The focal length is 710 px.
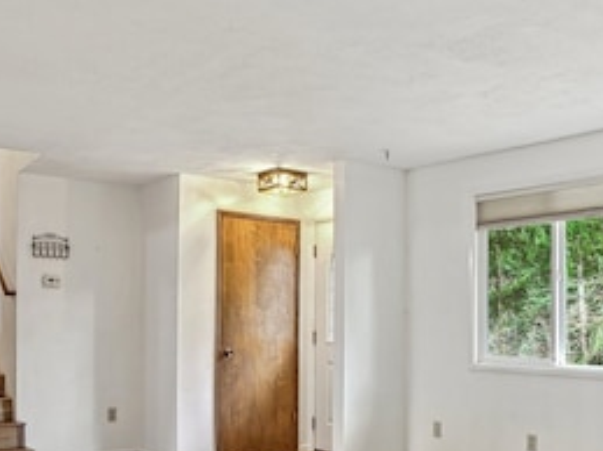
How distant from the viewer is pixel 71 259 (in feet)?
19.8

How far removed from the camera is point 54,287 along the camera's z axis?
591 cm

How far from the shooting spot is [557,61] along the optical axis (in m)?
3.20

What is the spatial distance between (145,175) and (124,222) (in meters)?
0.61

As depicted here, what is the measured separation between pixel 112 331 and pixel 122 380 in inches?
17.0

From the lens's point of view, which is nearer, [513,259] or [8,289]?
[513,259]

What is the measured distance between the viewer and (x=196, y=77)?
353 cm

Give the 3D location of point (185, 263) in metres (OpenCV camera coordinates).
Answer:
(-0.93, 0.33, 5.80)

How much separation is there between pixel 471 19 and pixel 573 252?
2.28 m

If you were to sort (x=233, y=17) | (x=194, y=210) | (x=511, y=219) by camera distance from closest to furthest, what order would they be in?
(x=233, y=17) < (x=511, y=219) < (x=194, y=210)

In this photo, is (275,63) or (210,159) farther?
(210,159)

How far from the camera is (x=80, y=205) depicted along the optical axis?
6.13 metres

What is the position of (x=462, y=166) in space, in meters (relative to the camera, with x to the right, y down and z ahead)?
(1.16, -0.40, 5.15)

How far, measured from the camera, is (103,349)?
6074 mm

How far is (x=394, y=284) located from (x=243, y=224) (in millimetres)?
1475

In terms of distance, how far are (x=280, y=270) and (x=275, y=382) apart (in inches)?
38.9

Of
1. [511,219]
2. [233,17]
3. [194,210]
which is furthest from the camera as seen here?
[194,210]

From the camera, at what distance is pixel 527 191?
15.5 ft

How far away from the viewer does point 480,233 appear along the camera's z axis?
5.04 metres

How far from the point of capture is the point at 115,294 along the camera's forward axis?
244 inches

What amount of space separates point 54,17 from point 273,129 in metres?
1.73

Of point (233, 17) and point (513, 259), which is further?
point (513, 259)

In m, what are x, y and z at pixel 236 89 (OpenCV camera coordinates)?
(-0.31, -0.65, 3.67)
